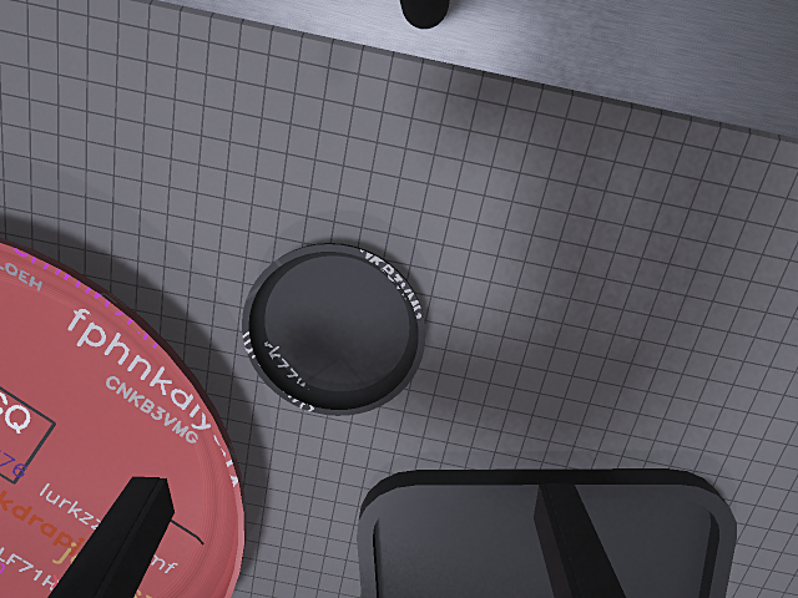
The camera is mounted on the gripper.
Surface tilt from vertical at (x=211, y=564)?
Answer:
63°
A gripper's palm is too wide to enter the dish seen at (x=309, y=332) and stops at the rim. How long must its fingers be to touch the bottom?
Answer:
0.8 centimetres
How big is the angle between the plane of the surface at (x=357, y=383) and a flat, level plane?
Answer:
2°
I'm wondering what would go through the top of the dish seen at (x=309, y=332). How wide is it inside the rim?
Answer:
6.3 centimetres
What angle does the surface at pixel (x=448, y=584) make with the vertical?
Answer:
90°
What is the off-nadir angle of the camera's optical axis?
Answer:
19°
